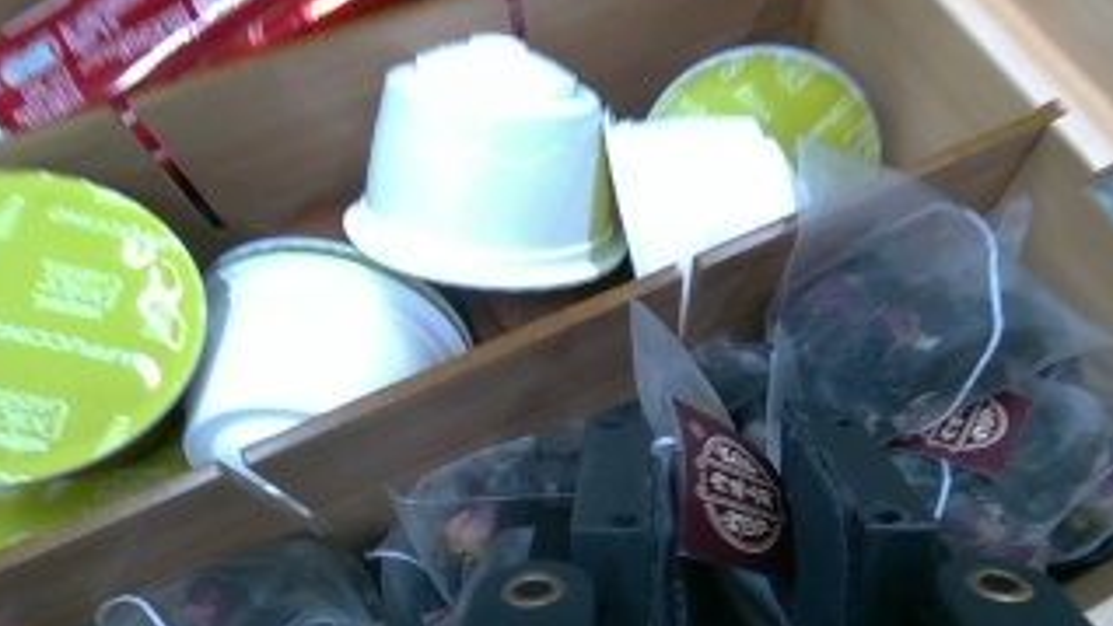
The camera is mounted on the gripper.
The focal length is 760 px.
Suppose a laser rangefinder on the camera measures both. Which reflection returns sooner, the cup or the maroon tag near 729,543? the maroon tag
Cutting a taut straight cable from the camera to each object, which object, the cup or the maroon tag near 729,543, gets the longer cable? the cup
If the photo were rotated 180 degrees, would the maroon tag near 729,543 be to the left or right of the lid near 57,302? left
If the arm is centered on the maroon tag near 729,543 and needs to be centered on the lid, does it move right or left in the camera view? left
